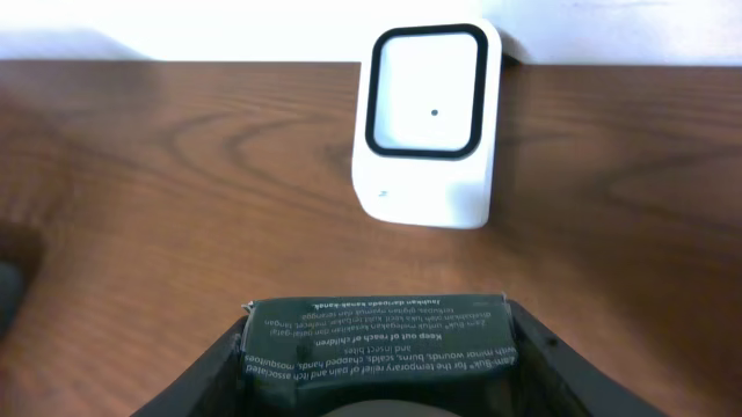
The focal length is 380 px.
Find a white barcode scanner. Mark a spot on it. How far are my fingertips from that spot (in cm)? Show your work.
Where the fingertips would meet: pixel (366, 345), depth ≈ 9.5 cm
White barcode scanner: pixel (426, 117), depth ≈ 22.8 cm
Forward = object depth - fingertip depth = 22.8 - 9.5 = 13.3 cm
Right of the fingertips ≈ 3.6 cm
Down from the fingertips ≈ -8.9 cm
Distance = √(forward² + right² + down²) = √(13.3² + 3.6² + (-8.9)²) = 16.4 cm
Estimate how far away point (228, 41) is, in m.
0.37
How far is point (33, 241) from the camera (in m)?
0.37
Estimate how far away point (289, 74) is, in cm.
37.0
